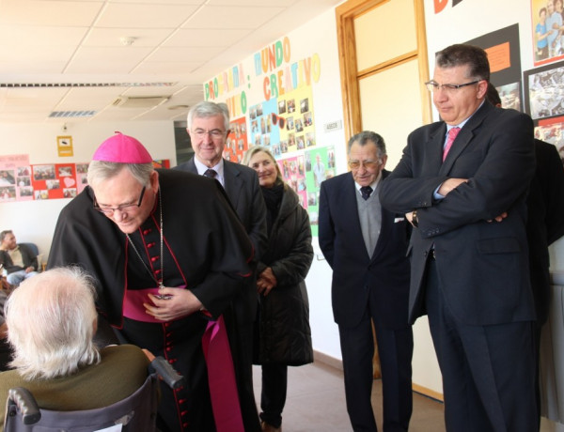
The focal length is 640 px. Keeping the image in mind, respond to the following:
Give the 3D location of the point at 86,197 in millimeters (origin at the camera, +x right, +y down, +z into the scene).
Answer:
(-648, -61, 2119)

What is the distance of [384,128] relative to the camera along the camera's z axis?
4.75 m

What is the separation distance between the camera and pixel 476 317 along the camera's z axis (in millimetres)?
2258

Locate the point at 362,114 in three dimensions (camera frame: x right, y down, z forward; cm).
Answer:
(63, -80, 504)

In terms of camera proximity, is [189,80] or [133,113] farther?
[133,113]

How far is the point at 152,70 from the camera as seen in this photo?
751 centimetres

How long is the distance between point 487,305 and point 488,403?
1.20ft

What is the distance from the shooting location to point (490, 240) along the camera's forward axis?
2260mm

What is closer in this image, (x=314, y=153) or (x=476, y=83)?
(x=476, y=83)

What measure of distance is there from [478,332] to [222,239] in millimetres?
969

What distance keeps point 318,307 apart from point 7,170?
7.57 metres

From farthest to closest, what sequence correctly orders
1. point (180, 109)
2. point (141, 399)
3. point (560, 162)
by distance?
point (180, 109) > point (560, 162) > point (141, 399)

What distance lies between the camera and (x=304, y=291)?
3.88 m

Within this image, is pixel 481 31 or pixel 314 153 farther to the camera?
pixel 314 153

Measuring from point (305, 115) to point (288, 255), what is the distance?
7.65 ft

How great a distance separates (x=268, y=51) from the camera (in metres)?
6.45

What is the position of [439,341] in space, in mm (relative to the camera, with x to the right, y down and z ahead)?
(609, 485, 2479)

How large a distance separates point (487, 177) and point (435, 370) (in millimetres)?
2402

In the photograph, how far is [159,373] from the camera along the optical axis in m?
1.60

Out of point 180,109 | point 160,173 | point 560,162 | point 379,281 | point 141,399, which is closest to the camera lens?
point 141,399

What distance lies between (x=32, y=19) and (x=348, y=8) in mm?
2478

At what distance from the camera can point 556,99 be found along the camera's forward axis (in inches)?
118

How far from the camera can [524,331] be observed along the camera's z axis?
2.27 metres
